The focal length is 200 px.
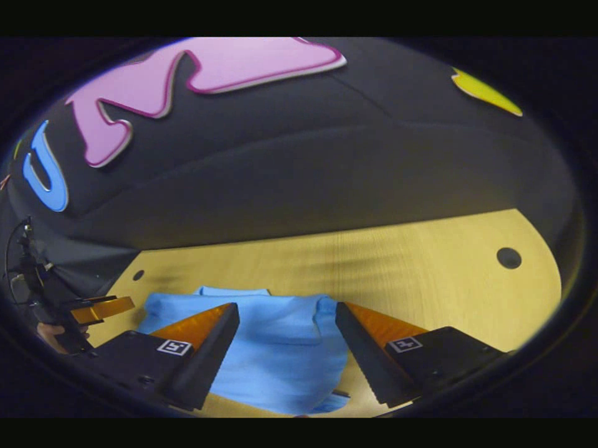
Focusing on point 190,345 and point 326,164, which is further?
point 326,164

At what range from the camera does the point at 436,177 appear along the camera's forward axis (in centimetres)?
28.3

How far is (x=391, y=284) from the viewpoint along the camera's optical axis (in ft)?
0.917

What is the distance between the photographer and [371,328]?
3.93 inches

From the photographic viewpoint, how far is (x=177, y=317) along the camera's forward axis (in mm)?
298

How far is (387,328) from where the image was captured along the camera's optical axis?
0.097 m

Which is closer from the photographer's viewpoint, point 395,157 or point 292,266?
point 395,157

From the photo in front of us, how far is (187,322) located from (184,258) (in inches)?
18.21

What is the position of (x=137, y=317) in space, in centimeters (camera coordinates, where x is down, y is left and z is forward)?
(26.4, 39.8, 31.9)

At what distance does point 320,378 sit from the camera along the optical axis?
174 mm

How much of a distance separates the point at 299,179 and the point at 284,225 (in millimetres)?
135

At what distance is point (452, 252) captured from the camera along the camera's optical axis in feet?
0.933

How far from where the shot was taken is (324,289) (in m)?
0.309

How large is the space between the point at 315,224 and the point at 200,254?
0.323m

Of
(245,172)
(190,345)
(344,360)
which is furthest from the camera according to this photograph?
(245,172)

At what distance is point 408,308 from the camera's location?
0.233 metres

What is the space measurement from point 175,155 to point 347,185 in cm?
28.6

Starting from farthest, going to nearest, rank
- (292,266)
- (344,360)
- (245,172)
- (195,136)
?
1. (292,266)
2. (245,172)
3. (195,136)
4. (344,360)

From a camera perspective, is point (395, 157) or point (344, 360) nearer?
point (344, 360)

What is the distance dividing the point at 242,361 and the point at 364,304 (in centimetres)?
20.4

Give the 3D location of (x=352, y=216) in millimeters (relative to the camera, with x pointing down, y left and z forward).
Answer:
(-16, -106, 379)

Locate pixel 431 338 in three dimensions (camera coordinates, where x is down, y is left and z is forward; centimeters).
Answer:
(6.7, -7.2, 7.1)

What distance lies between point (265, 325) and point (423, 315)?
234mm
